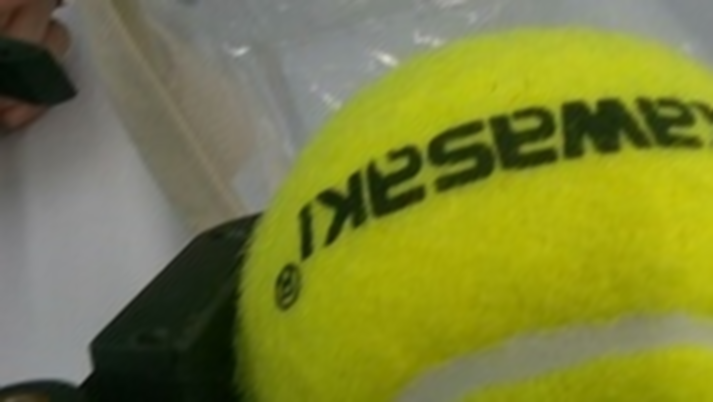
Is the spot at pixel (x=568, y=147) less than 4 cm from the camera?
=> No
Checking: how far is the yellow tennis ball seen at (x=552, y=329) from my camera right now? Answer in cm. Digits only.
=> 5.5
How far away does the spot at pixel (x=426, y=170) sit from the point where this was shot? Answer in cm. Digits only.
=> 6.4
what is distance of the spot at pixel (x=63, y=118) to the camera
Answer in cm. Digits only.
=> 37.7
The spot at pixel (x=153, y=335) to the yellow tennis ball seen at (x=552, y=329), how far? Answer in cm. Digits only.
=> 4.1
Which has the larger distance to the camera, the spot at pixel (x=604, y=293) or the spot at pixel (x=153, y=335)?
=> spot at pixel (x=153, y=335)
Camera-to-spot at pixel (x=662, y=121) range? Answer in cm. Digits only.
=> 6.2
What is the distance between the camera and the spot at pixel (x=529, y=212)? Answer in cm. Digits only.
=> 5.7
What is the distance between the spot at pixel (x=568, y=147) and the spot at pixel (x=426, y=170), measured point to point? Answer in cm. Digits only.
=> 1.3
